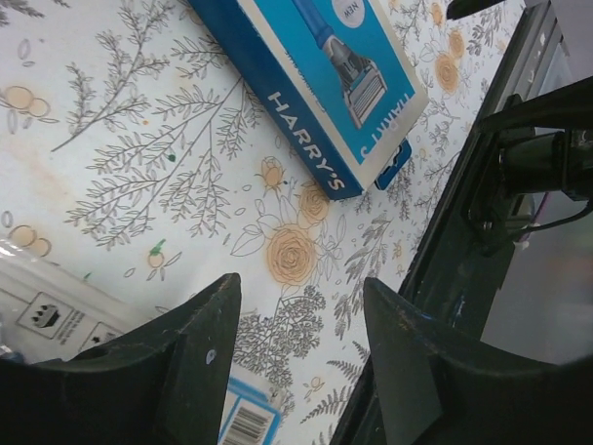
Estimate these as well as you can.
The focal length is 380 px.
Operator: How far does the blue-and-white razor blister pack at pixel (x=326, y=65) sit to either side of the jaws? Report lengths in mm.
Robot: Right: 14 mm.
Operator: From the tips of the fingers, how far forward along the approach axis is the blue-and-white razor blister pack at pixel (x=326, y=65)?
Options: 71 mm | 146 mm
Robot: 146 mm
